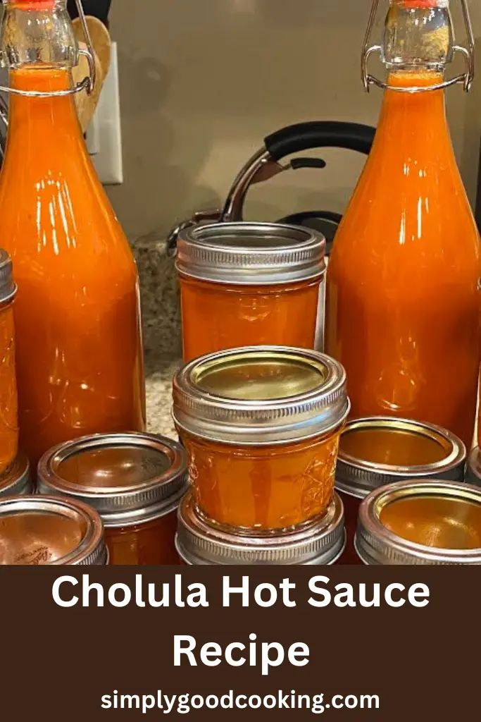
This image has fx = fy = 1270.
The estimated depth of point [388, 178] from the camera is 643 mm.
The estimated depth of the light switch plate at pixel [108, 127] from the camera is 950 mm.
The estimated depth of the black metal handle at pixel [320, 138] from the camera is 867 mm.
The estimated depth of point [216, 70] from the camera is 954 mm.
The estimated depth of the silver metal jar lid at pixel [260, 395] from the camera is 543 mm.
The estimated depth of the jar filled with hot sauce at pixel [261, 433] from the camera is 522 mm.
